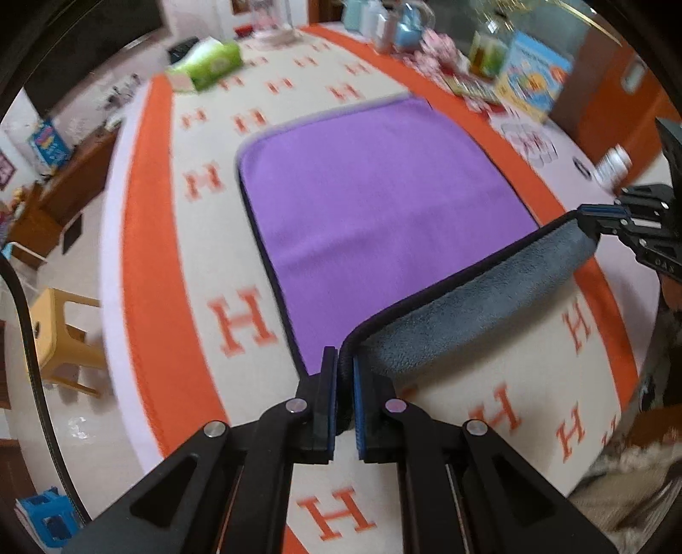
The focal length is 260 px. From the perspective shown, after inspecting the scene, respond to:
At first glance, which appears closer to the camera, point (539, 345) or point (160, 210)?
point (539, 345)

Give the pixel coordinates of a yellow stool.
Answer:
(60, 337)

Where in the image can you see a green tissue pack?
(209, 64)

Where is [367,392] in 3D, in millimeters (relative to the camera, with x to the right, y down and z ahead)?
(10, 35, 85)

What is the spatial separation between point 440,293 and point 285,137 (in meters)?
0.25

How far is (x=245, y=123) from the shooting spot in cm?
28.0

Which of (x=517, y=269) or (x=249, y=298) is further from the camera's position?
(x=249, y=298)

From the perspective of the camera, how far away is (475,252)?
211 millimetres

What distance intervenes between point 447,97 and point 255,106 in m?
0.30

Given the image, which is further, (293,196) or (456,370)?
(293,196)

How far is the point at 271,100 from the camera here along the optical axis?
301 mm

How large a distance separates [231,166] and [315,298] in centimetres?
18.3

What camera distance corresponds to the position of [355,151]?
0.25 metres

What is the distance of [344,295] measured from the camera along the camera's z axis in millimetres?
196

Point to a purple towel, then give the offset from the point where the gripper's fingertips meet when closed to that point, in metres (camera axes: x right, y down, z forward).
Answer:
[375, 200], offset (0.033, -0.114, 0.096)

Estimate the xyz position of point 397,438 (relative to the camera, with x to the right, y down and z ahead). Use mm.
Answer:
(17, 43, 65)

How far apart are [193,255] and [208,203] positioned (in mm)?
60

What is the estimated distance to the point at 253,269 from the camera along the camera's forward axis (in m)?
0.21

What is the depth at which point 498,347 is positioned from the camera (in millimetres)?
185

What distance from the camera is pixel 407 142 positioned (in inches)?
10.12
